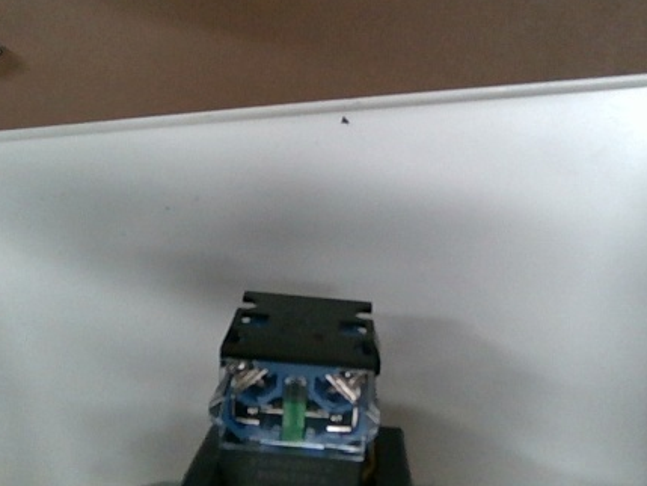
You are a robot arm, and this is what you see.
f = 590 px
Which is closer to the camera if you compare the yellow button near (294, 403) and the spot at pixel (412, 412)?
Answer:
yellow button near (294, 403)
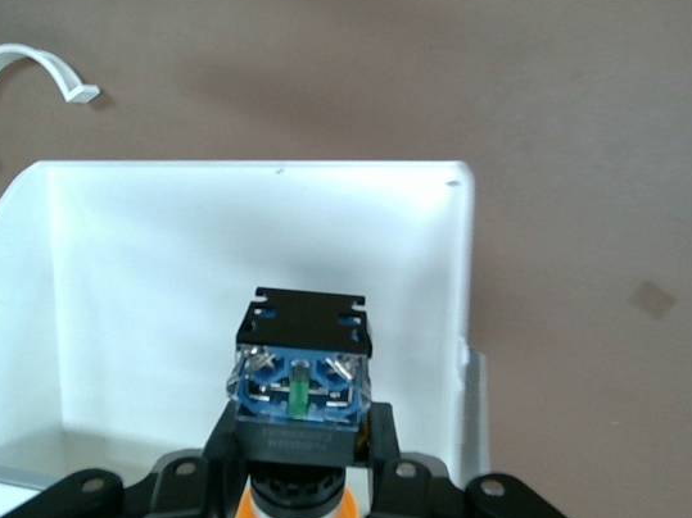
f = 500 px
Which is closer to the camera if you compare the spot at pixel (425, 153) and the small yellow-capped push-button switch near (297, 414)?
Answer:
small yellow-capped push-button switch near (297, 414)
